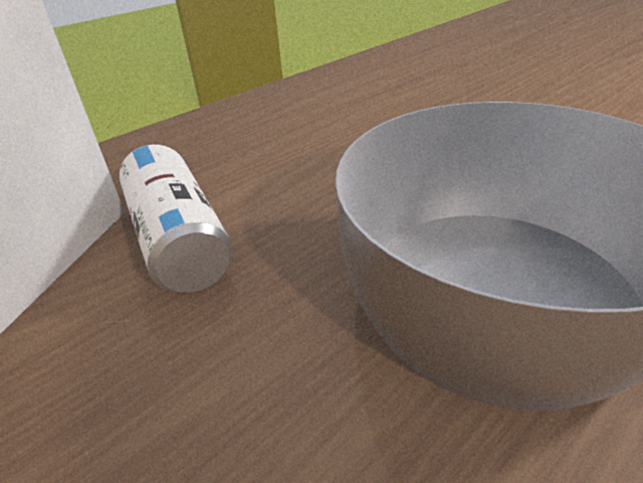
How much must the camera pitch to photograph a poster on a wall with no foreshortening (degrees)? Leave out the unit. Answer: 38
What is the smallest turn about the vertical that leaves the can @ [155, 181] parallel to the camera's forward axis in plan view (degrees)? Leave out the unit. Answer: 24
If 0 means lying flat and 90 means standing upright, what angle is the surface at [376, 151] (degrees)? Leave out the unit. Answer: 88
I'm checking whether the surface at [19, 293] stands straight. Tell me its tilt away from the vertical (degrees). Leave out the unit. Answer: 0
